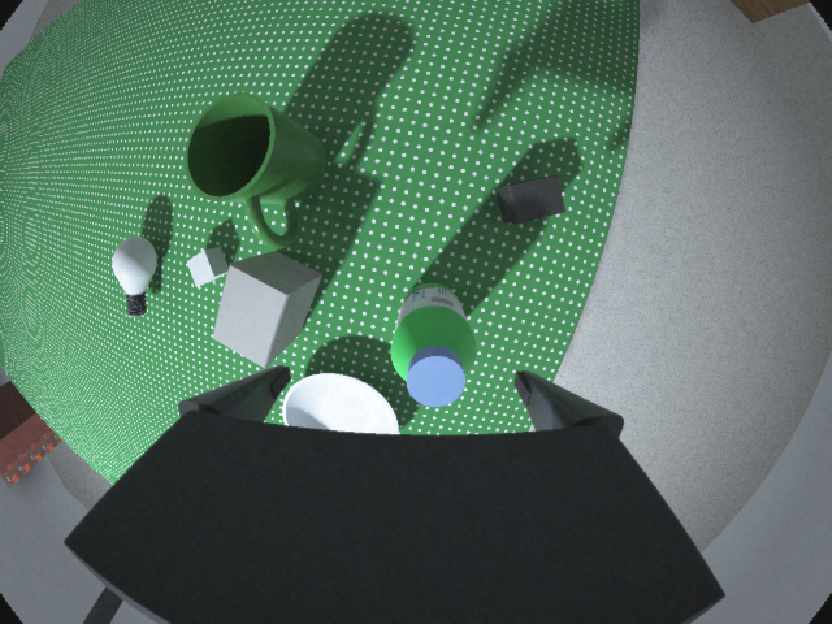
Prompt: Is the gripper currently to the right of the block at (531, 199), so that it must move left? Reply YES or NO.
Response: NO

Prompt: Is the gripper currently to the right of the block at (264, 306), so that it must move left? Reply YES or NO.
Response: YES

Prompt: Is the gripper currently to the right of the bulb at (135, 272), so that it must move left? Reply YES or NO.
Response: YES

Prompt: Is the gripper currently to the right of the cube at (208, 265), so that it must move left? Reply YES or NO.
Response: YES

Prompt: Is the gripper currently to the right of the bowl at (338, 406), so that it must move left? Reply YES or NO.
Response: YES

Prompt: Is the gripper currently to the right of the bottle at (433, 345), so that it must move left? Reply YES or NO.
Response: NO

